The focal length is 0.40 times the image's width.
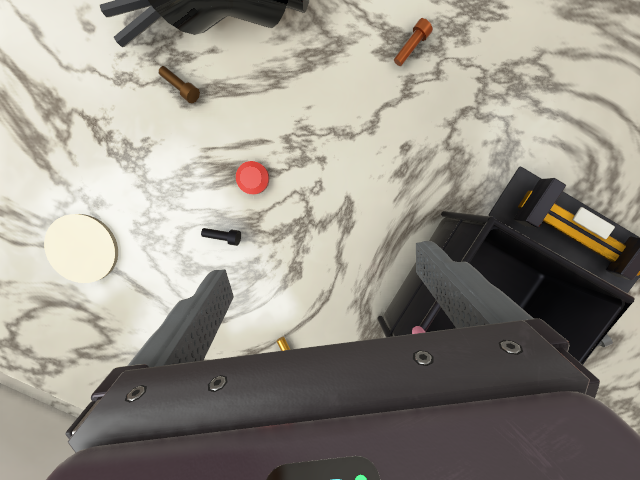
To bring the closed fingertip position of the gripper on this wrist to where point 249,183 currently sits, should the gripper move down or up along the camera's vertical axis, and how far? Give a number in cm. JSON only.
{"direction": "up", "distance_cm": 8.6}

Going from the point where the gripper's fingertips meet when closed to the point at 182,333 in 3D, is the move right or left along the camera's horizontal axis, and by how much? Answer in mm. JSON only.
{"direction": "left", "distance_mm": 56}

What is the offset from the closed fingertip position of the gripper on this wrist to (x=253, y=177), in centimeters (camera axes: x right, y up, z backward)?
(-8.1, 9.3, -16.6)

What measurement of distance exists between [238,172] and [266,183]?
0.036m

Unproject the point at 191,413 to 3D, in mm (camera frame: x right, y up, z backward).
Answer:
(-29, -38, -61)

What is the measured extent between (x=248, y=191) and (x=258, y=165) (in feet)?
0.111

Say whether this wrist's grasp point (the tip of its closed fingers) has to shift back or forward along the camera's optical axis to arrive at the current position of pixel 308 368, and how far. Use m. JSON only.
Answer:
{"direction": "back", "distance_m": 0.095}

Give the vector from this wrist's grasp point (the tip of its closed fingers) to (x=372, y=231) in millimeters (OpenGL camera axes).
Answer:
(67, 29, -191)

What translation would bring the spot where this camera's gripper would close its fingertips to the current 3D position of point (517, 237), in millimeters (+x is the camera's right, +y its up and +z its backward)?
(180, 20, -88)

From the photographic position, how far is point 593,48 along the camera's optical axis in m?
0.320

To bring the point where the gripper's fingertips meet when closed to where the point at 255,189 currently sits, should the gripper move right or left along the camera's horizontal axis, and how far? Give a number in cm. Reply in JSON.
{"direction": "left", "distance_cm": 8.0}

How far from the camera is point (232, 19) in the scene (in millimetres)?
315

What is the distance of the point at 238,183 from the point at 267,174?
0.037m

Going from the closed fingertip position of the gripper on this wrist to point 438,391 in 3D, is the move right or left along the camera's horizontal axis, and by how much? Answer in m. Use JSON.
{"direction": "right", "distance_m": 0.024}

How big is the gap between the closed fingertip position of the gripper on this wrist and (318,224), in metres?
0.193

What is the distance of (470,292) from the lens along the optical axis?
0.353 feet

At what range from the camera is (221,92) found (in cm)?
32.8

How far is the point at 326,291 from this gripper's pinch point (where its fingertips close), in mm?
210

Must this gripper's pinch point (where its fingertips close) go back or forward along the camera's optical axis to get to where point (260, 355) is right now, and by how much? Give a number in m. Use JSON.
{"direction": "back", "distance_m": 0.089}

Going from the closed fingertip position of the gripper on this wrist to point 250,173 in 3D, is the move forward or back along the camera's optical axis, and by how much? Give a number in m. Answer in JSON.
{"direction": "forward", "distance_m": 0.166}
